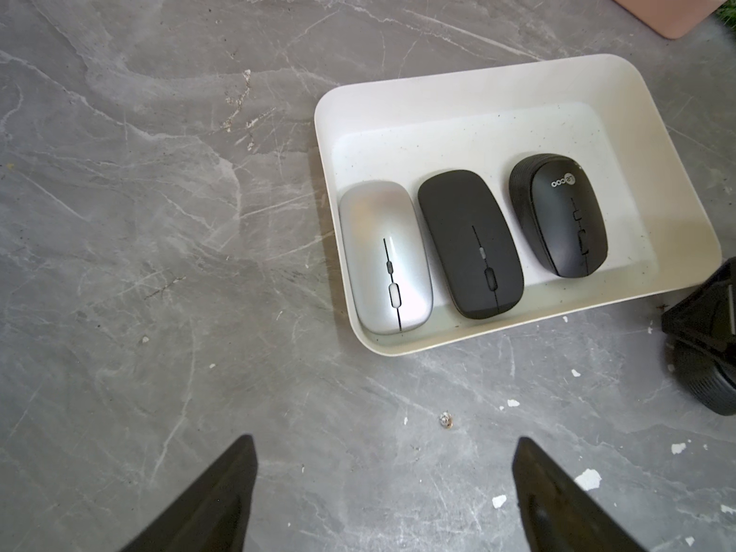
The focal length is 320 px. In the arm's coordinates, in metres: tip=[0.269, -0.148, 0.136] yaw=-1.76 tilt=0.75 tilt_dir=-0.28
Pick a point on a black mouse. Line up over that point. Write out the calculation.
Black mouse: pixel (464, 217)
Going straight down, the gripper lands at: (363, 410)
Offset right in the image: about 0.072 m
Offset up in the image: about 0.127 m
Image right, in the arm's axes = (cos(yaw), sin(yaw)) = (cos(-1.76), sin(-1.76)) = (-0.188, -0.982)
Image up, in the arm's axes = (-sin(yaw), cos(yaw)) = (0.982, -0.188)
Move = offset right * image right + offset up * image up = 0.072 * (-0.188, -0.982) + 0.127 * (0.982, -0.188) = (0.111, -0.095) m
Target = tip + move = (0.269, -0.148) + (0.111, -0.095) = (0.380, -0.243) m
Distance to move = sqrt(0.111^2 + (-0.095)^2) = 0.146 m
Lined up before moving (within 0.02 m)? 0.146 >= 0.02, so no
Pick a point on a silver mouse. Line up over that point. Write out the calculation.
Silver mouse: pixel (382, 235)
Going straight down, the gripper lands at: (363, 410)
Offset right in the image: about 0.011 m
Offset up in the image: about 0.112 m
Image right, in the arm's axes = (cos(yaw), sin(yaw)) = (cos(-1.76), sin(-1.76)) = (-0.188, -0.982)
Image up, in the arm's axes = (-sin(yaw), cos(yaw)) = (0.982, -0.188)
Move = offset right * image right + offset up * image up = 0.011 * (-0.188, -0.982) + 0.112 * (0.982, -0.188) = (0.108, -0.032) m
Target = tip + move = (0.269, -0.148) + (0.108, -0.032) = (0.377, -0.180) m
Distance to move = sqrt(0.108^2 + (-0.032)^2) = 0.113 m
Lined up before moving (within 0.02 m)? 0.113 >= 0.02, so no
